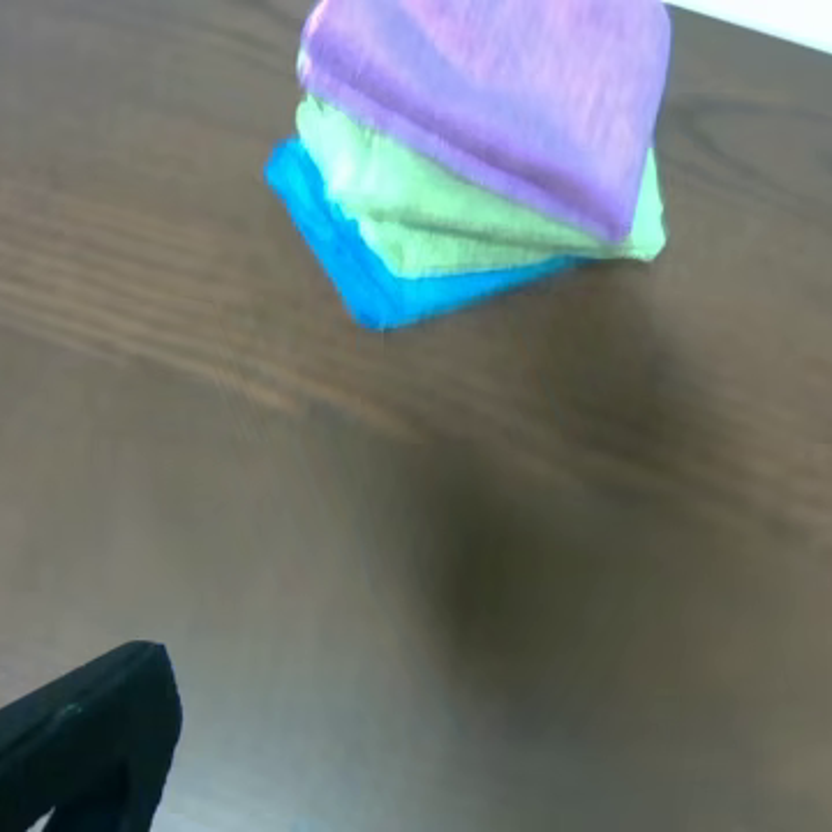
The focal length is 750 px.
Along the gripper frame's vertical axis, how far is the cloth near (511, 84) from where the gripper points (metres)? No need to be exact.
up 0.06
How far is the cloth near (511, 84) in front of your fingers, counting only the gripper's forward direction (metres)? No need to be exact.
0.28
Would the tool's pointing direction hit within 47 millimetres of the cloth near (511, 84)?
No
